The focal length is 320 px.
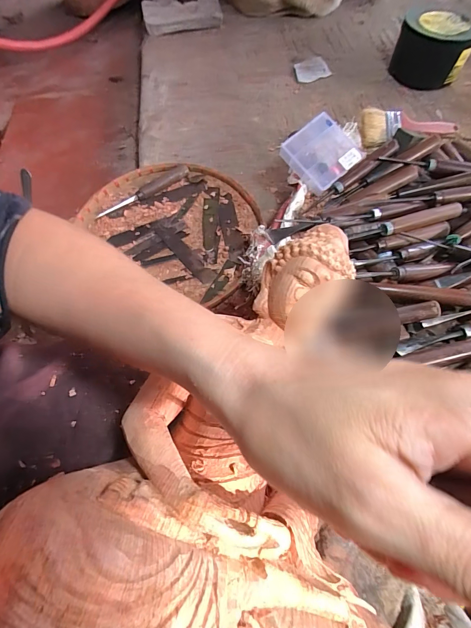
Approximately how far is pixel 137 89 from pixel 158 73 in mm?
94

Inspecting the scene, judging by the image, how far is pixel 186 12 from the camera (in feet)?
2.87

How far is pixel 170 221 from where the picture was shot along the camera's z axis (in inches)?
20.86

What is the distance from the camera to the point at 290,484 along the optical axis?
0.09 m

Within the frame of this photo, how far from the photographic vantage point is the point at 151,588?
131 millimetres

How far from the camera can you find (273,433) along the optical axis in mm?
100

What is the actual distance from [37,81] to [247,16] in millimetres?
607

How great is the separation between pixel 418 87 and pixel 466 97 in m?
0.10

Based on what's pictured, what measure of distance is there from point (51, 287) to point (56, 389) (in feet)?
0.40

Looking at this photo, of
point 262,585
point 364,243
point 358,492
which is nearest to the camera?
point 358,492

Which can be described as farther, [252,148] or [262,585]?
[252,148]

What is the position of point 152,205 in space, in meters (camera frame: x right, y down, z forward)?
(-0.139, -0.182, 0.546)

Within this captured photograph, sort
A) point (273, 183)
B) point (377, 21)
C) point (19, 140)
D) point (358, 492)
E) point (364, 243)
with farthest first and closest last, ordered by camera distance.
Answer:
point (377, 21)
point (19, 140)
point (273, 183)
point (364, 243)
point (358, 492)

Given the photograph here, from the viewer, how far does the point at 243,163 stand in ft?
1.98

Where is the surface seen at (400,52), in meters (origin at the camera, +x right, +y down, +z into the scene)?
(0.349, -0.551, 0.684)

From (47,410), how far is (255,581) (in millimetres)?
198

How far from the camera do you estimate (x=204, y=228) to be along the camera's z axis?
1.722 feet

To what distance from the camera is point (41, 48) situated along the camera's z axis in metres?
0.92

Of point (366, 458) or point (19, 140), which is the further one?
point (19, 140)

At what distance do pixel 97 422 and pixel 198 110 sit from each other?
680 mm

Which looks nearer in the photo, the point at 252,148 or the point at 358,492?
the point at 358,492

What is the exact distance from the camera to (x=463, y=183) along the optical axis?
0.44 metres

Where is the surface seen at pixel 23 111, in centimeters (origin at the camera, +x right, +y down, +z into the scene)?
(-53.8, -51.4, 82.5)
